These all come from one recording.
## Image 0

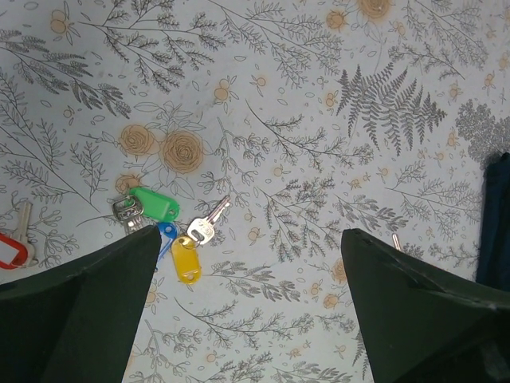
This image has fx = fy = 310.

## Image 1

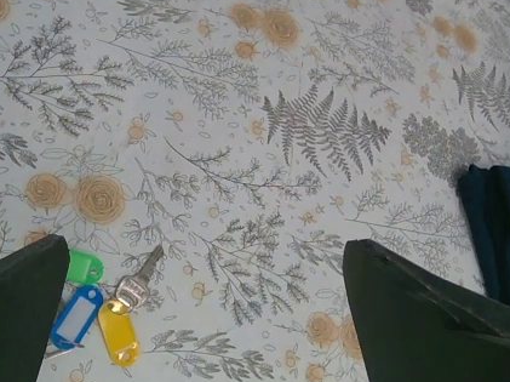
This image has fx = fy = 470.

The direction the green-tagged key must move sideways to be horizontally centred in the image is right.
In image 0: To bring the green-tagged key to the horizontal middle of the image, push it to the right.
